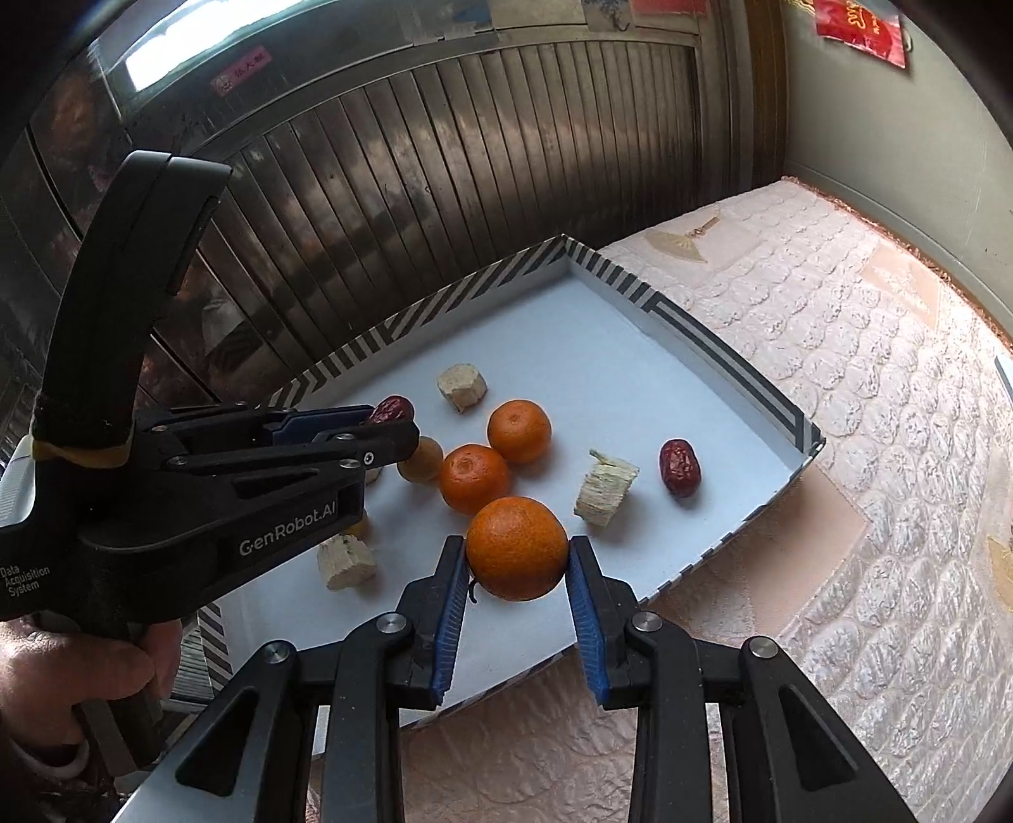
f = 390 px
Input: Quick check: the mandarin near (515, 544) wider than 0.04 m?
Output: no
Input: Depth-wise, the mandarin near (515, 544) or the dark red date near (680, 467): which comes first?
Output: the mandarin
